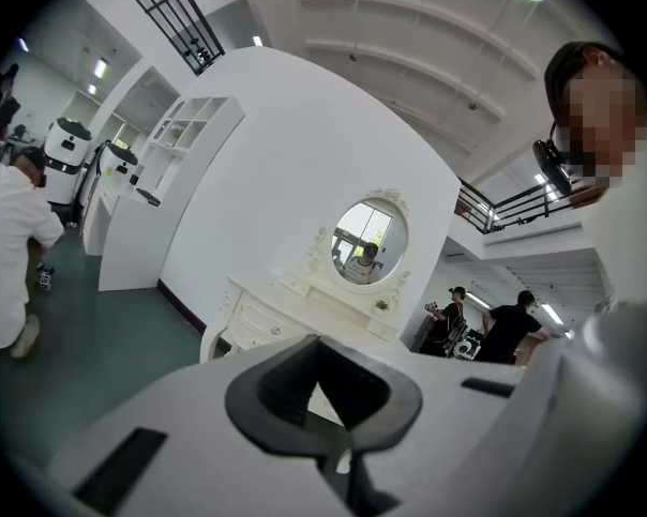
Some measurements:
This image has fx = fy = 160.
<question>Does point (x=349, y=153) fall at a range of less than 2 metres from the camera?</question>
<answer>yes</answer>
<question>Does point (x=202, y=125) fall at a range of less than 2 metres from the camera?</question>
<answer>yes</answer>
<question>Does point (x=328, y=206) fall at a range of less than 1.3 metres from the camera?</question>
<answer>yes</answer>
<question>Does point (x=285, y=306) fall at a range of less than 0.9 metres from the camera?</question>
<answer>yes</answer>
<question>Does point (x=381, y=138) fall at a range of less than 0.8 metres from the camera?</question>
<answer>no</answer>
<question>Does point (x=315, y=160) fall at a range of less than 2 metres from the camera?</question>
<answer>yes</answer>
